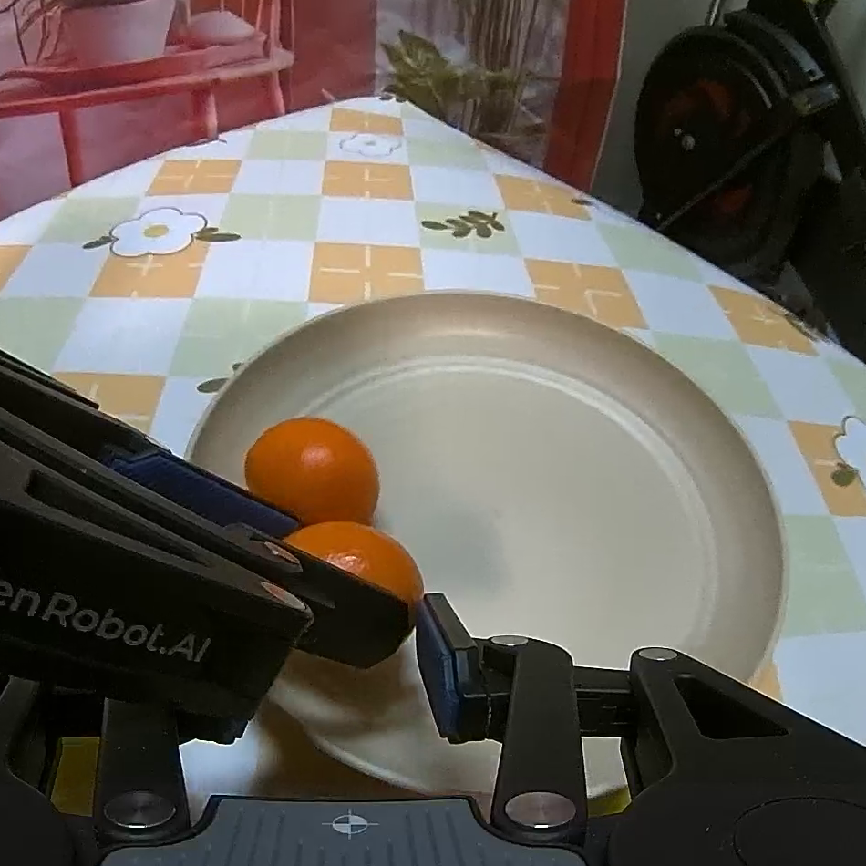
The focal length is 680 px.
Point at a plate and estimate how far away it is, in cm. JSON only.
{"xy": [582, 503], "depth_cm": 22.5}
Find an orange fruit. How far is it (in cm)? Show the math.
Pixel: (314, 469)
Opposite edges: (244, 471), (376, 471)
Size in pixels = 376 - 244 = 132 px
True size ~ 3.9 cm
Distance from the camera = focal length * true size / size in pixels = 680 * 3.9 / 132 = 20.1 cm
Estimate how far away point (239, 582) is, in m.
0.091
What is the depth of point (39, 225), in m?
0.371
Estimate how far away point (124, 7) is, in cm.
67.4
